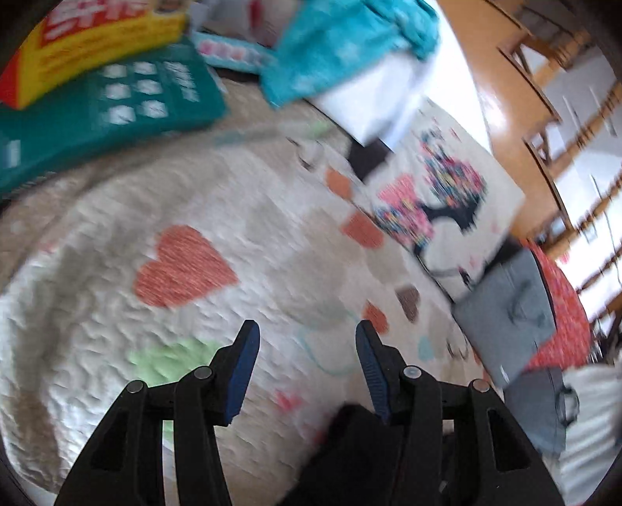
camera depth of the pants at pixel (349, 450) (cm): 17.9
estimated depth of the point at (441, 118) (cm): 44.6
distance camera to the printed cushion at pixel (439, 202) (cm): 43.3
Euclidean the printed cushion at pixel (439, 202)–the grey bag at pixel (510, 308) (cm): 35.6
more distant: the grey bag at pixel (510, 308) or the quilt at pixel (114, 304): grey bag
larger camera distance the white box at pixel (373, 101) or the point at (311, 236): white box at pixel (373, 101)
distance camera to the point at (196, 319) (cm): 18.0
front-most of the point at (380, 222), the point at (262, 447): point at (262, 447)
